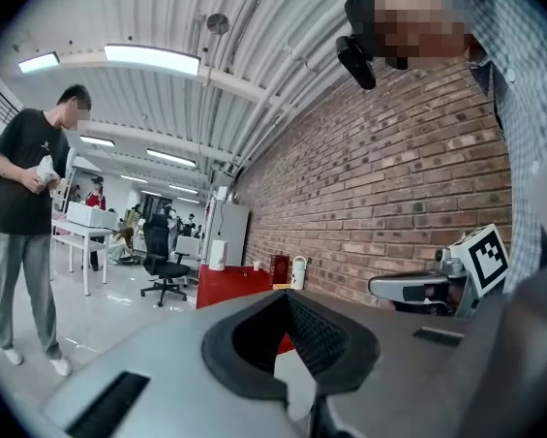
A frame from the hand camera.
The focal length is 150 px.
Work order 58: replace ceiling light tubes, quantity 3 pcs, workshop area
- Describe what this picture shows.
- It shows a wide-angle view of a bright indoor workspace with a brick wall, several people, white tables and chairs, seen past a dark gripper in the foreground.
- How much further from the lens than the point at (338, 246) is the point at (303, 272)?
- approximately 15.8 centimeters
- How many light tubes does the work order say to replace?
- 3 pcs
- Check whether the point at (216, 295) lies at a greater depth than the office chair near (163, 264). Reply YES or NO.
- NO
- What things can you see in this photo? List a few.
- Brick wall, office chair, white table, people, ceiling lights, gripper
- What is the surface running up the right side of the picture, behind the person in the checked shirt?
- It is a brick wall.
